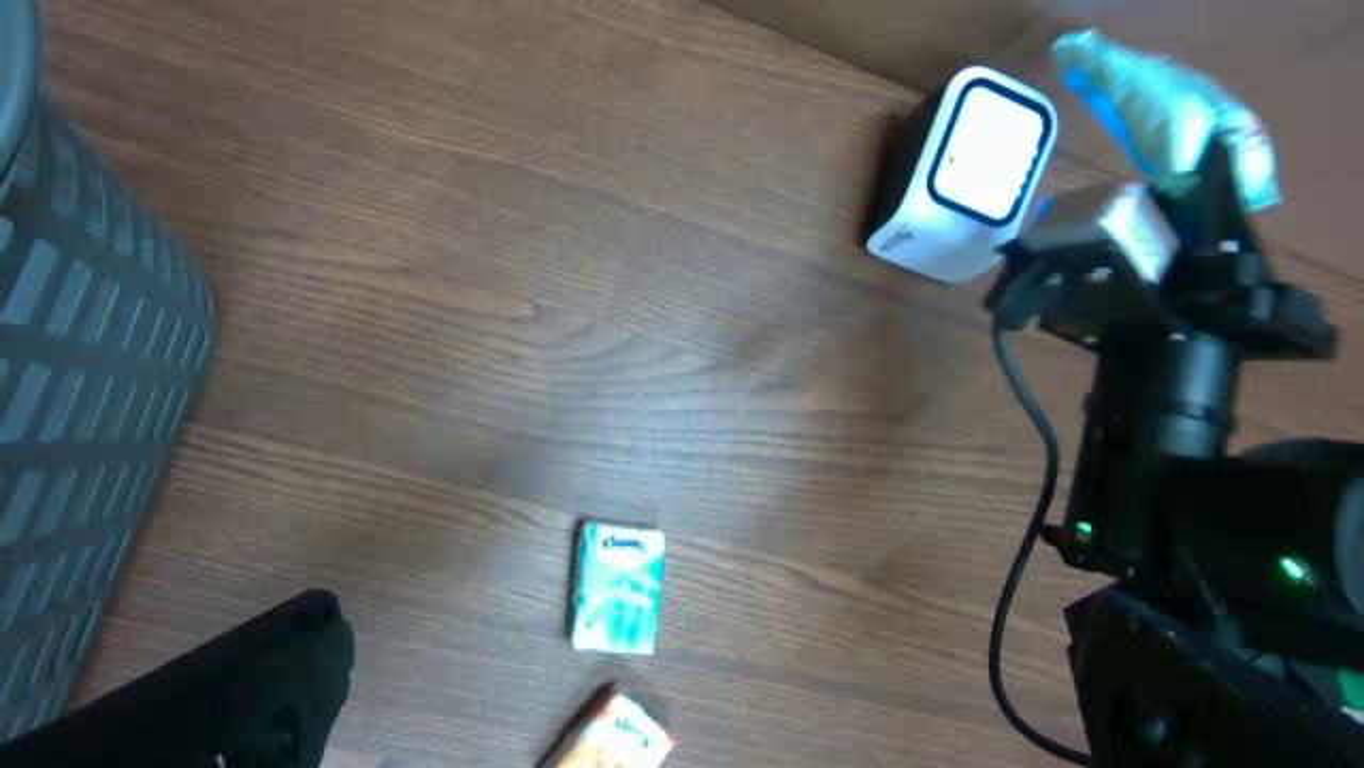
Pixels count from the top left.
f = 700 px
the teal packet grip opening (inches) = 2
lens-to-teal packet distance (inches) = 16
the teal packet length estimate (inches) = 3
